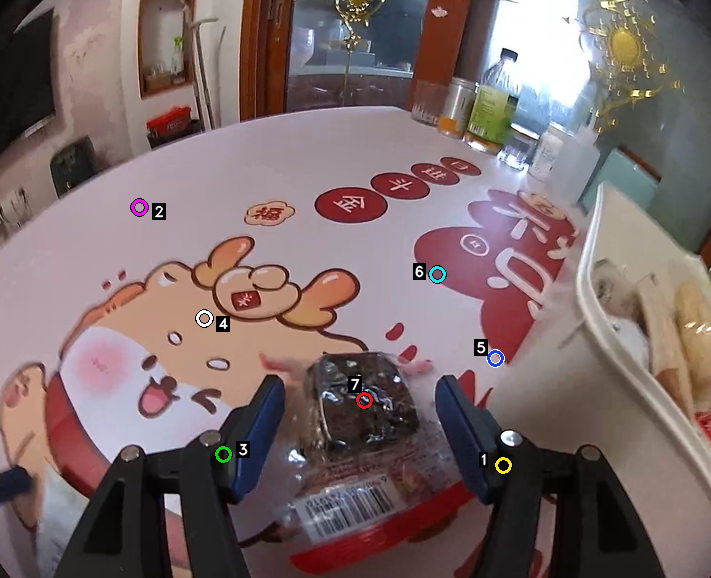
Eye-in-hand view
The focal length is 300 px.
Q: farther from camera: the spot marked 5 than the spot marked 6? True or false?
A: False
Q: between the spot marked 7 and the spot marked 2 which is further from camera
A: The spot marked 2
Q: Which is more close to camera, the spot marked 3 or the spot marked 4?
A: The spot marked 3
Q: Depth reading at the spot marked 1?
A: 64 mm
